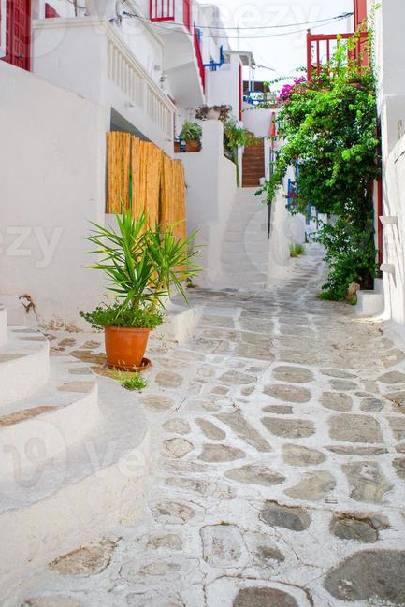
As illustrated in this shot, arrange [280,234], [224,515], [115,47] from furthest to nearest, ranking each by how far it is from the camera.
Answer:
[280,234]
[115,47]
[224,515]

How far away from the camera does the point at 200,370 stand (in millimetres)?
5417

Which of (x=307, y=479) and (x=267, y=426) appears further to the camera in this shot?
(x=267, y=426)

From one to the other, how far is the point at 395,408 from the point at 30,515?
298cm

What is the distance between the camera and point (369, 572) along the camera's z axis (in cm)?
258

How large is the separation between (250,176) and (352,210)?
963cm

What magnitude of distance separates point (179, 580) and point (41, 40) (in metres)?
5.79

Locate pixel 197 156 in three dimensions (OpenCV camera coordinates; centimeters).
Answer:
(-10, -307, 1175)

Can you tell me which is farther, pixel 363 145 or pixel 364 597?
pixel 363 145

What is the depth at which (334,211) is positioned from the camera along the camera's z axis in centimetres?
895

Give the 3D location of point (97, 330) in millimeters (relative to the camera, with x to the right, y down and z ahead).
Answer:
(-1102, 275, 6088)

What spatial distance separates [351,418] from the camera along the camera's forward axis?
14.4 feet

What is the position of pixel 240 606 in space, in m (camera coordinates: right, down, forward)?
(0.15, 1.19, 2.38)

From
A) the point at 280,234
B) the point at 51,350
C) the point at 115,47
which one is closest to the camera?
the point at 51,350

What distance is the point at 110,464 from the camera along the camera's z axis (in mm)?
2922

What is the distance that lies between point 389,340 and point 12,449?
4496mm

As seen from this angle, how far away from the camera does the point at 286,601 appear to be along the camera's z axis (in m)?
2.41

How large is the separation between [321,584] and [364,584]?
0.58 feet

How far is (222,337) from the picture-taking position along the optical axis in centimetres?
664

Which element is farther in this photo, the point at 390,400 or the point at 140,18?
the point at 140,18

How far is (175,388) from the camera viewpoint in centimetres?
486

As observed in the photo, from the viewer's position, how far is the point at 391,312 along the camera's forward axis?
6.86m

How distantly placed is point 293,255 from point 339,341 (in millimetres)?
10272
